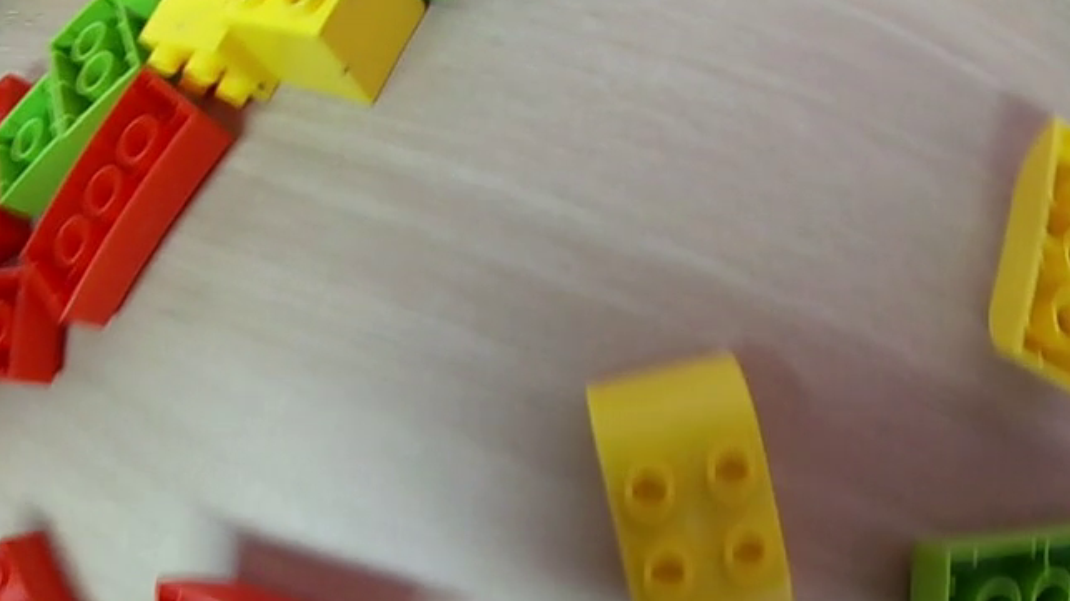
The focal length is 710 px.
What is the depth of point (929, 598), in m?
0.13
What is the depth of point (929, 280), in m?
0.15
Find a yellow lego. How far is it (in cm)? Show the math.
Location: (674, 428)
Endpoints: (614, 525), (771, 489)
Span in the image = sqrt((771 - 614)**2 + (525 - 489)**2) = 161 px
True span ~ 3.1 cm
Distance from the camera = focal length * true span / span in the image = 710 * 3.1 / 161 = 13.7 cm
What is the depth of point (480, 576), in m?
0.15
